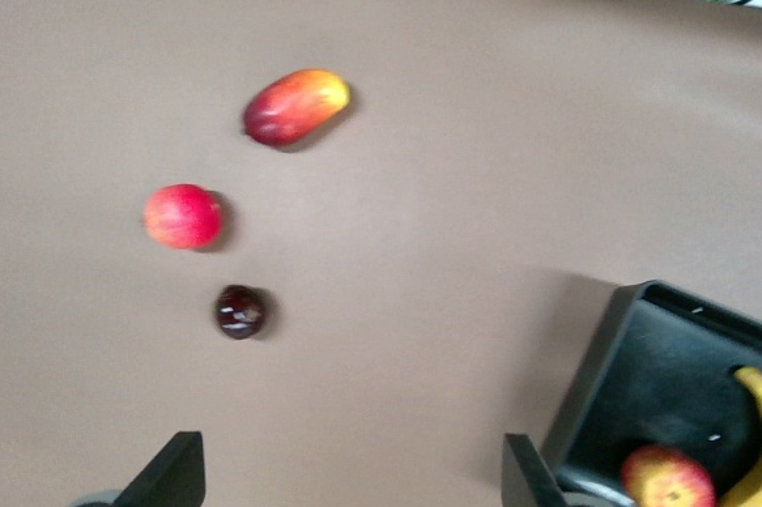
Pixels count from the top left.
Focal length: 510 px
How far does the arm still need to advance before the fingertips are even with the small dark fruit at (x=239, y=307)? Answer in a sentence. The along-axis distance from the fingertips to the small dark fruit at (x=239, y=307) works out to 38.9 cm.
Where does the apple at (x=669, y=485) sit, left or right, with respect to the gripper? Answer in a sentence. To line up with the apple at (x=669, y=485), the gripper must shift right.
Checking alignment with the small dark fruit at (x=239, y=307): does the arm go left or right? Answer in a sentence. Relative to the gripper, the small dark fruit at (x=239, y=307) is on the left.
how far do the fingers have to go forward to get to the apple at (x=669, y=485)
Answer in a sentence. Projected onto the approach axis, the distance from the fingertips to the apple at (x=669, y=485) comes to 28.6 cm.
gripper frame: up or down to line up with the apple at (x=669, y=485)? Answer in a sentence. In the gripper's frame, pointing straight at the apple at (x=669, y=485) requires the gripper to move down.
